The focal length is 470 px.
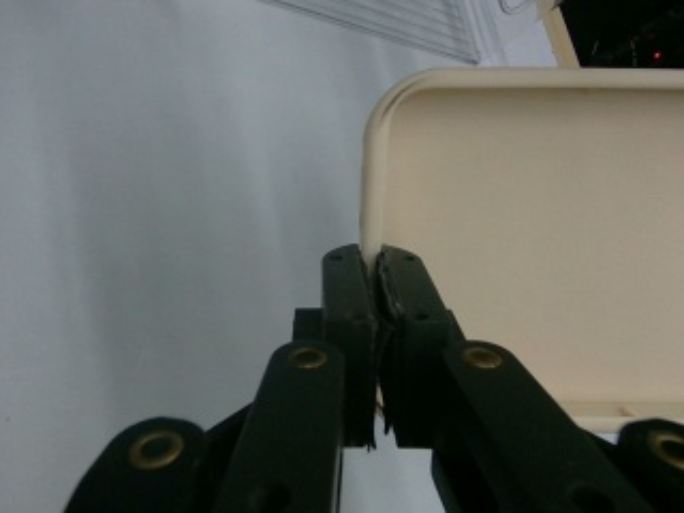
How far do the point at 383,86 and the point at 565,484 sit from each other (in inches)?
10.07

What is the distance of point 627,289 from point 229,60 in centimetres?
19.1

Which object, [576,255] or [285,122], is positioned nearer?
[576,255]

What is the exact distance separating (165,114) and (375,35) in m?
0.149

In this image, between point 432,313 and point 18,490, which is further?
point 18,490

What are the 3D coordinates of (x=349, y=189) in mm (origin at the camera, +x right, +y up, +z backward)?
(4, 34, -233)

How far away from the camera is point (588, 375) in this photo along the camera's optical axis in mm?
100

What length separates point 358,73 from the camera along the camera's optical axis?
0.263 metres

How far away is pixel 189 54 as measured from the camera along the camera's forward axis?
20.6 cm

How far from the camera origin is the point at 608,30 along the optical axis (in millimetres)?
1515

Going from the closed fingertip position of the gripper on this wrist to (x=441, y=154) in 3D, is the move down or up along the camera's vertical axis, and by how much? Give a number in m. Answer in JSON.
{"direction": "up", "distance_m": 0.026}

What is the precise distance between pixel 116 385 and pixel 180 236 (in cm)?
5.9

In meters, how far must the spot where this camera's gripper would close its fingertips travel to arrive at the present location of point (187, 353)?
0.087

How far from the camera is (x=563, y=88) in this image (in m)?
0.087

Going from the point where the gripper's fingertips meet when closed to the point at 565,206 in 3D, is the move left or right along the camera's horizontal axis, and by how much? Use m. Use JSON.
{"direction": "right", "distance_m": 0.039}

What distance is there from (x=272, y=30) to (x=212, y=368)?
0.171 meters

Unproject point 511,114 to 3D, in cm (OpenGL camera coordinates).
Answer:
(3.2, 2.7, -8.9)

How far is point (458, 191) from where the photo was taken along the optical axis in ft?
0.304

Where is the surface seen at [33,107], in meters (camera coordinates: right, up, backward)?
(-0.112, 0.054, -0.163)

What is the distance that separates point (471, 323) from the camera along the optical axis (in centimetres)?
9.8

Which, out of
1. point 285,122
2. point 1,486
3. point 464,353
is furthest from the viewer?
point 285,122

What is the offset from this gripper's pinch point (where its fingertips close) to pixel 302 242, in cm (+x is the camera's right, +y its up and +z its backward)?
(-2.3, 1.3, -9.6)

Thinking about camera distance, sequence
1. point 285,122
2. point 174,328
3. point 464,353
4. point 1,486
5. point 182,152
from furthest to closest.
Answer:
point 285,122
point 182,152
point 174,328
point 1,486
point 464,353

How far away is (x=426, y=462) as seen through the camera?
21.0cm

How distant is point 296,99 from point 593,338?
181mm

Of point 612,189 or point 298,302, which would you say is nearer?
point 612,189

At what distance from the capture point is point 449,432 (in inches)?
2.71
